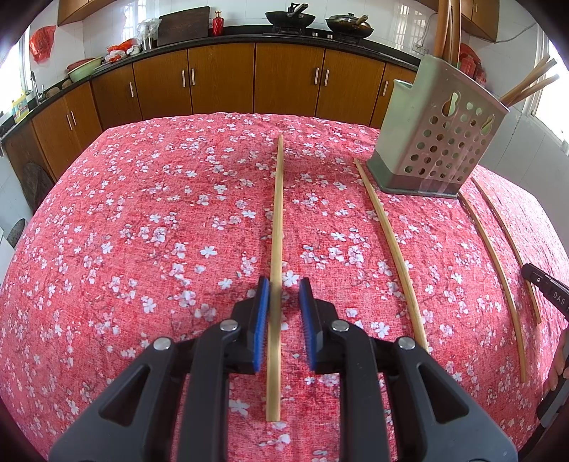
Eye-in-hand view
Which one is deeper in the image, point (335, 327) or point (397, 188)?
Point (397, 188)
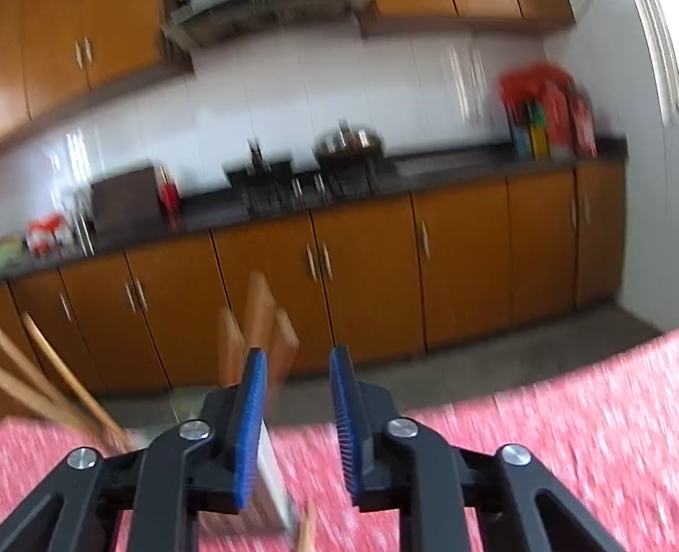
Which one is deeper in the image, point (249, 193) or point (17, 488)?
Point (249, 193)
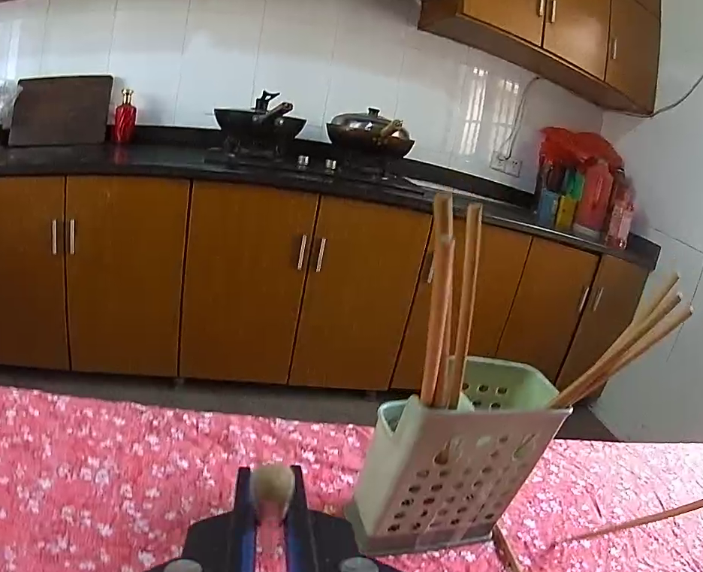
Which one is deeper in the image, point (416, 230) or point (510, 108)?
Point (510, 108)
